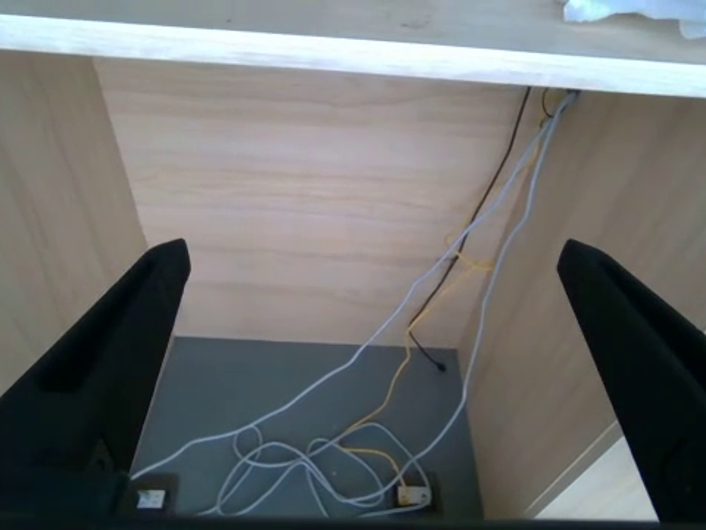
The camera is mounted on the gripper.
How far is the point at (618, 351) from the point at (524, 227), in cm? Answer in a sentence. The vector from the point at (618, 351) to the point at (524, 227) has a length of 89.2 centimeters.
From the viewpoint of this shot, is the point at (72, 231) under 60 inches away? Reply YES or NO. YES.
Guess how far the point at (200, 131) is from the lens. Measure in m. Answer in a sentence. The camera sees the point at (200, 131) at a depth of 0.887 meters.
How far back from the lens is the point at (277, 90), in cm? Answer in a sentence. The point at (277, 90) appears at a camera distance of 83.6 centimeters.
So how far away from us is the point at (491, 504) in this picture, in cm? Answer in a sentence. The distance between the lens and the point at (491, 504) is 104.3 centimeters.
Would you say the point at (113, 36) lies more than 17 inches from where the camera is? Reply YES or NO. NO.
